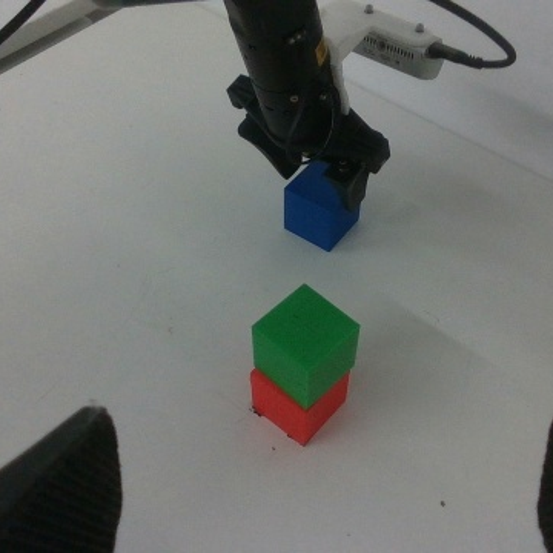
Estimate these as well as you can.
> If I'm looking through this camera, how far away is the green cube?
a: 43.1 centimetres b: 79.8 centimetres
a: 43.1 centimetres
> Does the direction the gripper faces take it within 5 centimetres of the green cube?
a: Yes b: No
b: No
